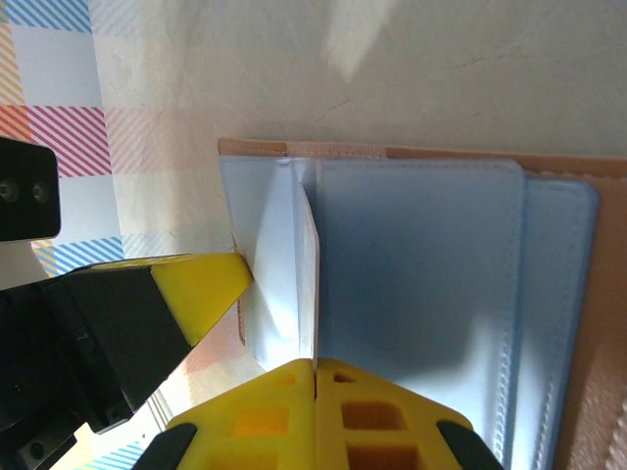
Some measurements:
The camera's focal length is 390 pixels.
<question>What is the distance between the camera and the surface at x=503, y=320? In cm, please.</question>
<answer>8 centimeters</answer>
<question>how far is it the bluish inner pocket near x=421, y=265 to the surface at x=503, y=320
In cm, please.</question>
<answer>2 centimeters</answer>
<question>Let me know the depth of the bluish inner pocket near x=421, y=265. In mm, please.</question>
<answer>91 millimeters</answer>
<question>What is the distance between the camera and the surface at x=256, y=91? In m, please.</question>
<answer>0.15 meters</answer>
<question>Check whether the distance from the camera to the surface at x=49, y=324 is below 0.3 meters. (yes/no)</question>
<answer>Yes</answer>
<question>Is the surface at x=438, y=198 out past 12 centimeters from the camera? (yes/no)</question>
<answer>No</answer>
